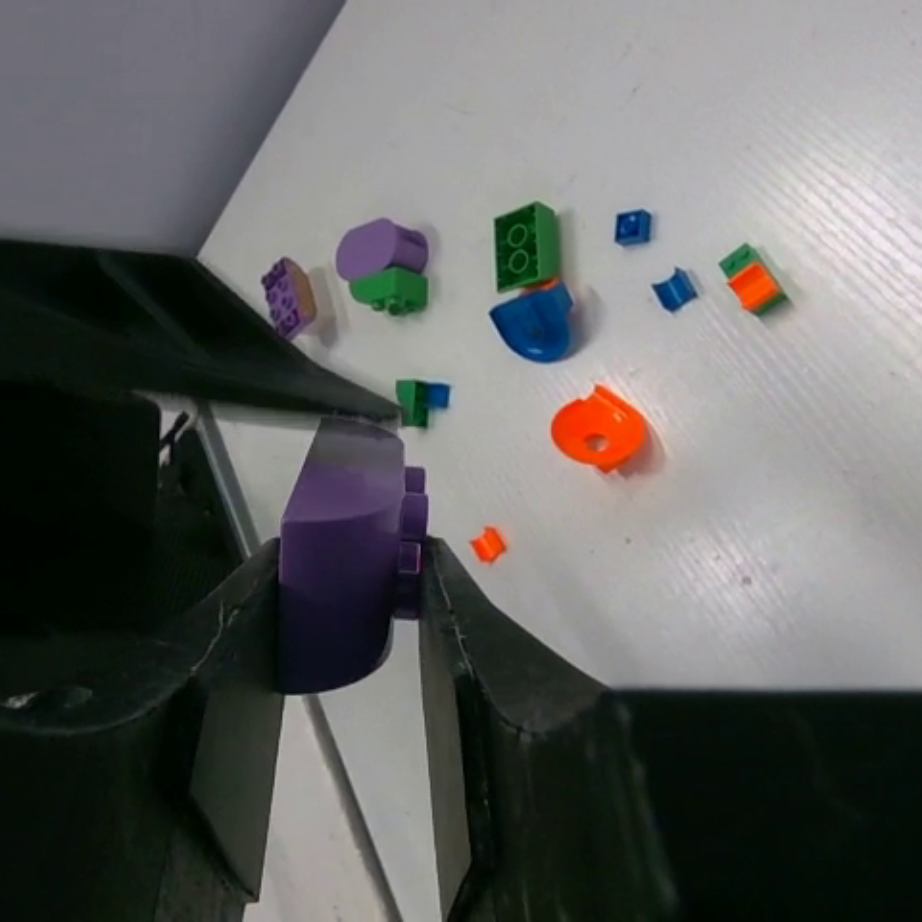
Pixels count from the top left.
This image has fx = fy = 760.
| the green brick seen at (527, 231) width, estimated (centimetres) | 3.7 |
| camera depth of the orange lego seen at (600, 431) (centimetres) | 40.9 |
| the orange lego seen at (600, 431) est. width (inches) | 1.8 |
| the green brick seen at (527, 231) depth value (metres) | 0.438 |
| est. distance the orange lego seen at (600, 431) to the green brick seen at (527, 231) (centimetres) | 12.5 |
